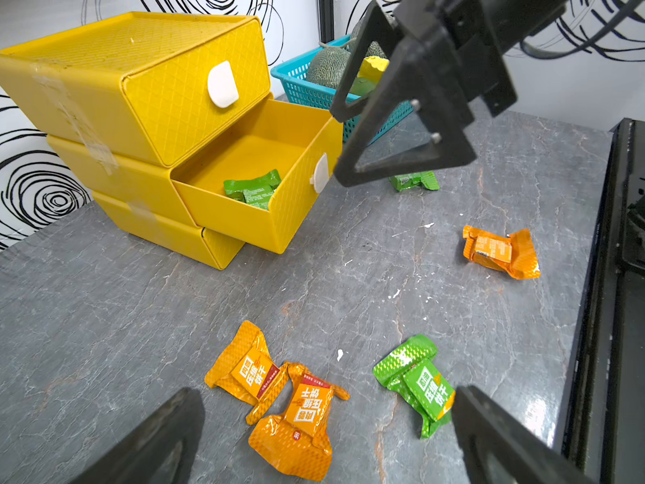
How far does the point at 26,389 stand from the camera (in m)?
0.29

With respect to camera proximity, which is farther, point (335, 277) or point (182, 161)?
point (335, 277)

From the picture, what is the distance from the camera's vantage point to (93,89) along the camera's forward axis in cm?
21.9

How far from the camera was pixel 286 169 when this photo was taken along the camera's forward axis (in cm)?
36.8

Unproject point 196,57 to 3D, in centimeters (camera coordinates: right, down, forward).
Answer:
(-11.7, -16.1, 25.6)

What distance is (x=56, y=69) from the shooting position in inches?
9.12

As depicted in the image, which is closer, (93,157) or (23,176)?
(93,157)

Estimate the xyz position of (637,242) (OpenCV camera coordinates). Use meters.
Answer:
(0.401, 0.001, 0.336)

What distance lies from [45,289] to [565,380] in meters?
0.63

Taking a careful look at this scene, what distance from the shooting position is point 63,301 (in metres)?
0.36

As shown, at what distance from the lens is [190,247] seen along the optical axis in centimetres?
34.9

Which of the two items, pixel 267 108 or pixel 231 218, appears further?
pixel 267 108

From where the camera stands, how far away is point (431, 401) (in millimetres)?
235

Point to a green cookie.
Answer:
(412, 180)

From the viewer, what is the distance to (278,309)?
32.7 cm

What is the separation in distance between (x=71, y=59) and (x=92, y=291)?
25.6 cm

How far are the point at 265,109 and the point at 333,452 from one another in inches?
15.21

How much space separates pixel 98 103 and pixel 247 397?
0.28 m
